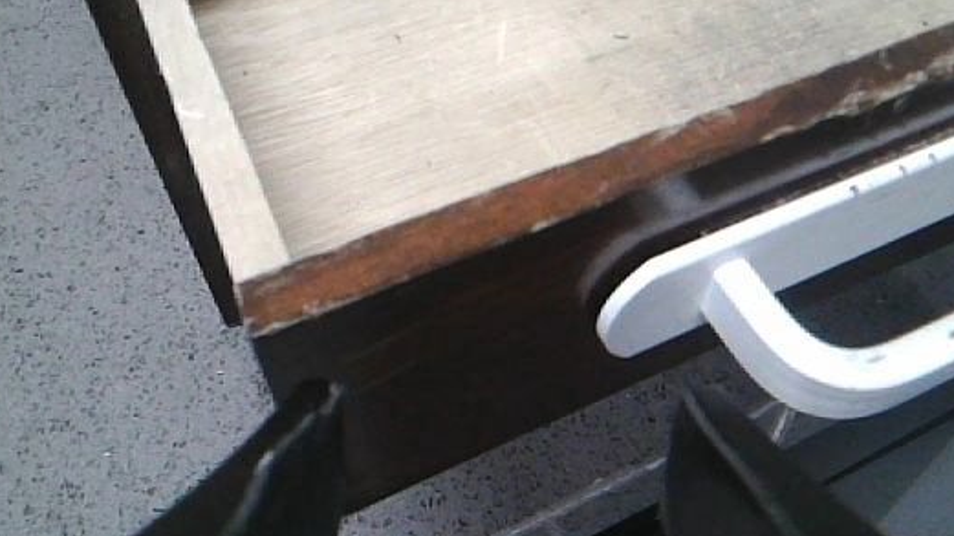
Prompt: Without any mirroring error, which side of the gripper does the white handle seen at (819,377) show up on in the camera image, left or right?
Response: right

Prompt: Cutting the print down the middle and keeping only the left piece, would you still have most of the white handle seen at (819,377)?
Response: no

